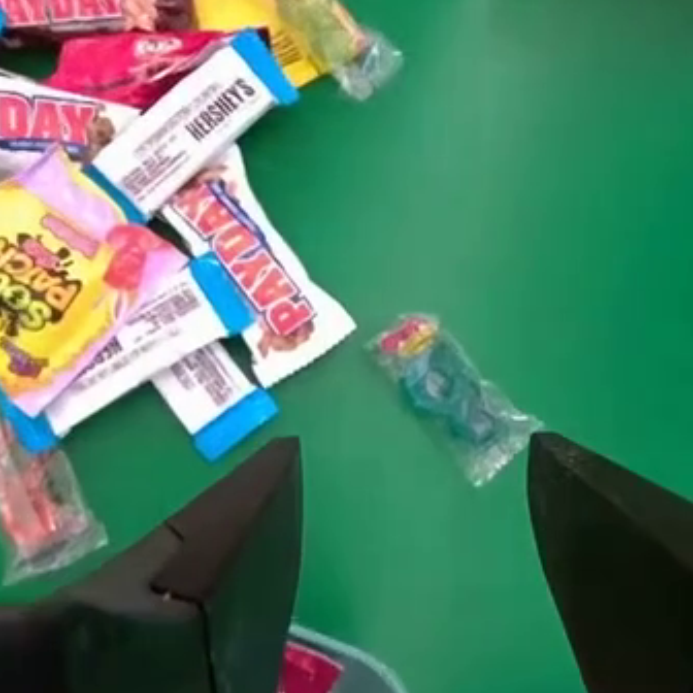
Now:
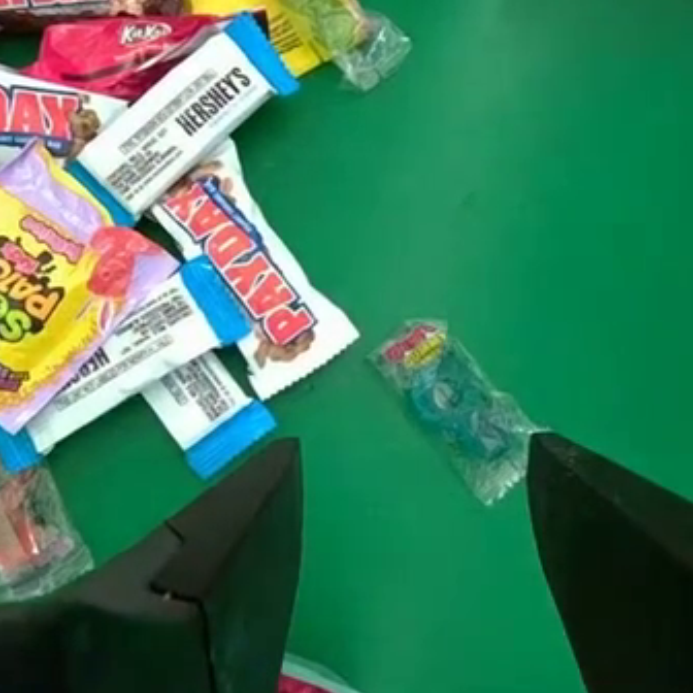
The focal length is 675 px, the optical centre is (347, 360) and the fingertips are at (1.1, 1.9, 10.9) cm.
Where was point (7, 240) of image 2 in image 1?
[28, 237]
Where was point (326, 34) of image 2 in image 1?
[324, 48]
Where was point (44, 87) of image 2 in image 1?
[63, 97]
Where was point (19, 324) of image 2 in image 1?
[40, 314]
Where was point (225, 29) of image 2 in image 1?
[231, 44]
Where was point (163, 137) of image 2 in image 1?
[173, 142]
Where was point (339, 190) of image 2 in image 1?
[336, 192]
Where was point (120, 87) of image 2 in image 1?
[133, 97]
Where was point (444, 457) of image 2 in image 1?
[436, 442]
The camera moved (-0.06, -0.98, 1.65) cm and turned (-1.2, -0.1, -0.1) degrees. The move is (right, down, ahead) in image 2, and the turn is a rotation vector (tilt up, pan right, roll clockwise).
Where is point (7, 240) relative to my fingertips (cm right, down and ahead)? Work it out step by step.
Match in image 1: (28, 237)
Lens distortion: small
With the camera's turn undone = (28, 237) rotated by (1.2, 0.1, 0.1) degrees = (28, 222)
Shift in x = 28 - 7 = 21 px
Pixels from centre = 28 - 347 = -319 px
Depth = (focal length × move right - pixels from centre × move ahead) / shift = (675 × (-0.06) - (-319) × 1.65) / 21 = (-40.5 - (-526.35)) / 21 = 485.85 / 21 = 23.1 cm
Right of the camera = (x - centre x) × depth / focal length = (7 - 347) × 23.1 / 675 = -11.6 cm
Down from the camera = (y - centre y) × depth / focal length = (240 - 360) × 23.1 / 675 = -4.1 cm
Offset = (right, down, depth) - fingertips = (-11.6, -4.1, 23.1) - (1.1, 1.9, 10.9) = (-12.7, -6.0, 12.2) cm
Between the fingers? no
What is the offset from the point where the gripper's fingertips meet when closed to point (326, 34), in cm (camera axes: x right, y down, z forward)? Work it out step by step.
Match in image 1: (324, 48)
Lens distortion: small
With the camera's turn undone = (324, 48) rotated by (1.2, 0.1, 0.1) degrees = (326, 31)
Shift in y = 31 - 34 = -3 px, too small to triangulate
Depth ≈ 26.8 cm
Right of the camera = (x - centre x) × depth / focal length = (326 - 347) × 26.8 / 675 = -0.8 cm
Down from the camera = (y - centre y) × depth / focal length = (34 - 360) × 26.8 / 675 = -12.9 cm
Offset = (right, down, depth) - fingertips = (-0.8, -12.9, 26.8) - (1.1, 1.9, 10.9) = (-1.9, -14.8, 15.9) cm
Between the fingers? no
